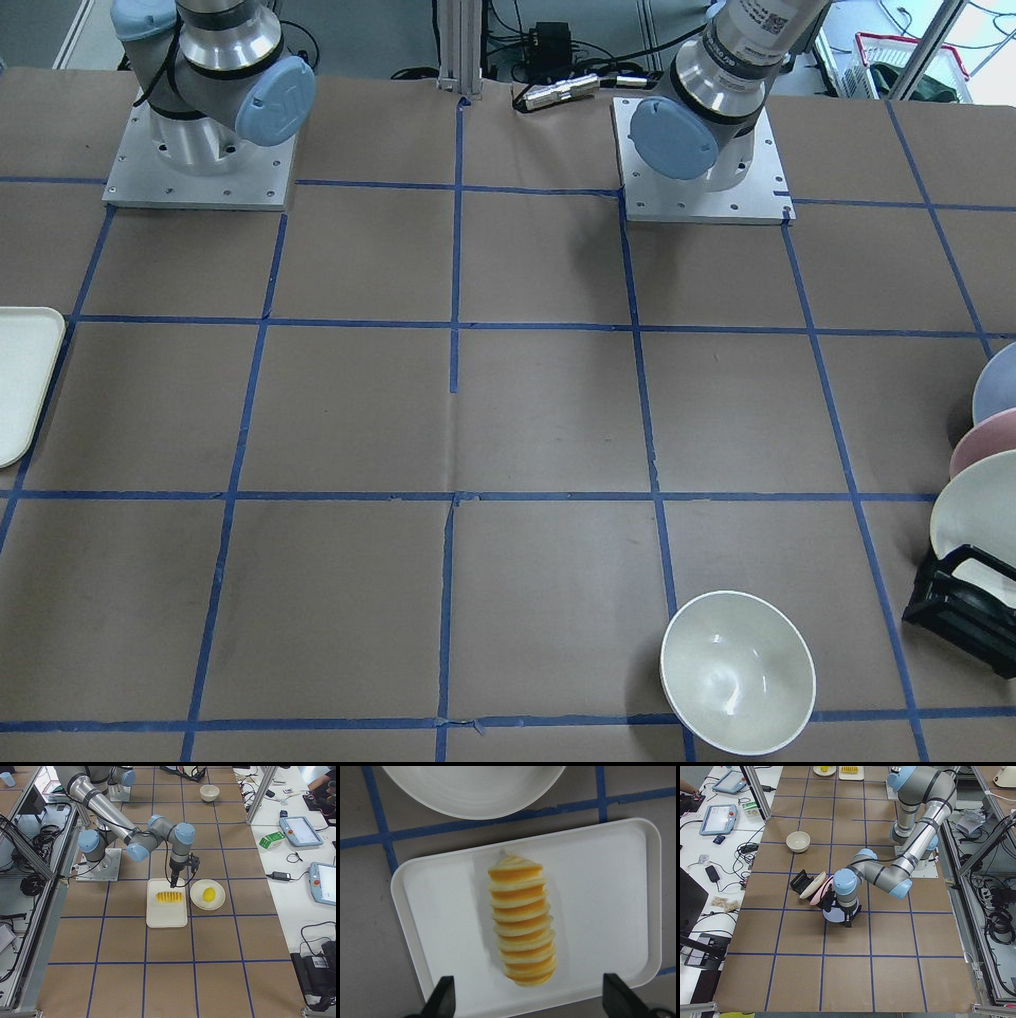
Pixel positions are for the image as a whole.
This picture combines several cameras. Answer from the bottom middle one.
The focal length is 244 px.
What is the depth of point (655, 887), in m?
0.300
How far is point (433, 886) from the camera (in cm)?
27.5
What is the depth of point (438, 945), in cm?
29.4
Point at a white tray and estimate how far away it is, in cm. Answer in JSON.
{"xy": [602, 897], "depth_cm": 29.9}
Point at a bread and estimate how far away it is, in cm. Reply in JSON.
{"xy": [521, 928], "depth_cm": 25.4}
